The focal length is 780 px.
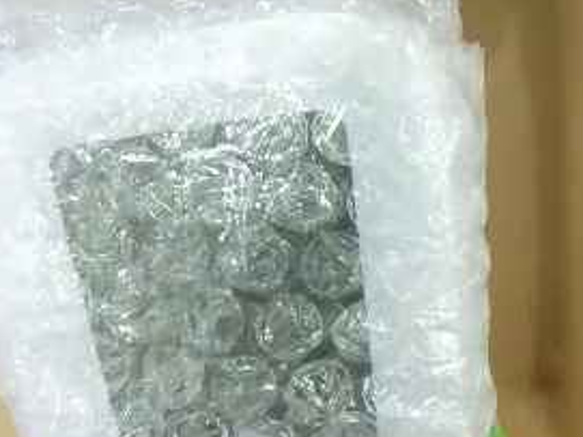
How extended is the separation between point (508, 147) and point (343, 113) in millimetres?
244

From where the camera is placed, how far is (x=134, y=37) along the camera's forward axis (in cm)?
9.3

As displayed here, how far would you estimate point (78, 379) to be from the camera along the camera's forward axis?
106mm

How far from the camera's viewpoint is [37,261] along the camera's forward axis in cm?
10.0

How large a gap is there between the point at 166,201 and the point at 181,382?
0.026 meters

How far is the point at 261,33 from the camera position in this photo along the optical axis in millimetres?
92

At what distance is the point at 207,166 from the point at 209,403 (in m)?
0.034

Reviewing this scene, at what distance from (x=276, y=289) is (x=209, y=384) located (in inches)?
0.67

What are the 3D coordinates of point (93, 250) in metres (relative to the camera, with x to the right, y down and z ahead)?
(-0.026, 0.004, 0.100)

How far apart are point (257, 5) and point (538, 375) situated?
29.6 cm

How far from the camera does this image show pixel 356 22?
0.300 feet

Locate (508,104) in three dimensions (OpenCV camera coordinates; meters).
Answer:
(0.091, -0.048, 0.317)

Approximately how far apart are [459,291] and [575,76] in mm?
195

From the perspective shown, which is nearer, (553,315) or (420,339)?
(420,339)

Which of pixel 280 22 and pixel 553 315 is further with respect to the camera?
pixel 553 315

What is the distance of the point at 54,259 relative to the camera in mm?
100

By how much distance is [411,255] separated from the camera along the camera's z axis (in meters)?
0.100

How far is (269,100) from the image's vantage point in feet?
0.308

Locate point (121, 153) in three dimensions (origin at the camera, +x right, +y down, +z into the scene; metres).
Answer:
(-0.021, -0.008, 0.096)

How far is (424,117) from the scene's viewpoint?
0.094m
